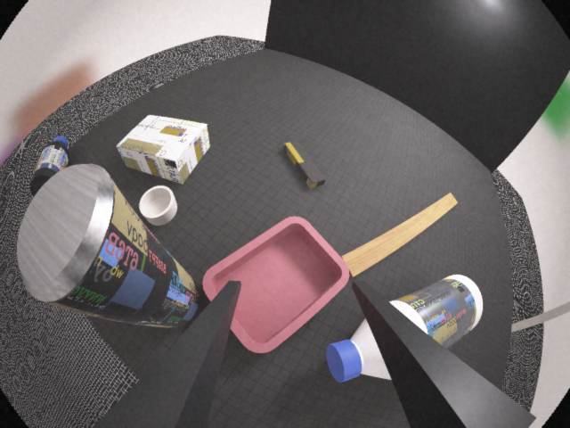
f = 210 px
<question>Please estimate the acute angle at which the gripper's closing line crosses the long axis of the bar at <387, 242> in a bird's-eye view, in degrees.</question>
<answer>26</answer>
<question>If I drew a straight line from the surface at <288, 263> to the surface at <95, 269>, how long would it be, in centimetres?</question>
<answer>15.0</answer>
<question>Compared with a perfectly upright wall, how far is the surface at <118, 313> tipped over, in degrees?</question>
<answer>0</answer>
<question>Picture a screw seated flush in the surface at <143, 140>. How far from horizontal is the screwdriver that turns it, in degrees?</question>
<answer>90</answer>
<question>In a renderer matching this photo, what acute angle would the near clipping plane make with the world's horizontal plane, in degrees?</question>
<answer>33</answer>
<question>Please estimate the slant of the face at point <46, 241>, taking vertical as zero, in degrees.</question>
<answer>90</answer>
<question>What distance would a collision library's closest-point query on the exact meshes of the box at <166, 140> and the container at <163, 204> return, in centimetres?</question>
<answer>1.9</answer>
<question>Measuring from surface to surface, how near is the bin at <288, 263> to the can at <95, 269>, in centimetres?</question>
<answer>0.8</answer>
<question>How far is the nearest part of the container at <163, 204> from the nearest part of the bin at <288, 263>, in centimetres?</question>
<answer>7.3</answer>
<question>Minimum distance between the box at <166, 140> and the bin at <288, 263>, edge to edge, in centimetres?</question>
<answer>10.8</answer>
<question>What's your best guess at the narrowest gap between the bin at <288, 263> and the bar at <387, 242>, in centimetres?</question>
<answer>1.3</answer>
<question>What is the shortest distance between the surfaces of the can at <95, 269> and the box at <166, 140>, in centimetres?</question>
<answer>9.4</answer>
